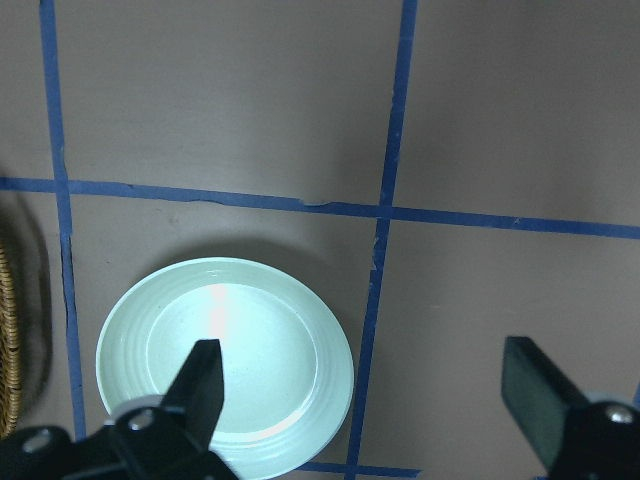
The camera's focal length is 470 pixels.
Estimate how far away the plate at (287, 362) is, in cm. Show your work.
Actual span ≈ 19.1 cm
Edge pixels: (117, 303), (344, 415)
Span in pixels = √((344 - 117)² + (415 - 303)²) = 253 px
Depth = focal length × actual span / span in pixels = 470 × 19.1 / 253 = 35.5 cm
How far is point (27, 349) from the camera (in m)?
0.379
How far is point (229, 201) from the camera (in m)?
0.345
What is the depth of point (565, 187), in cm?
34.4
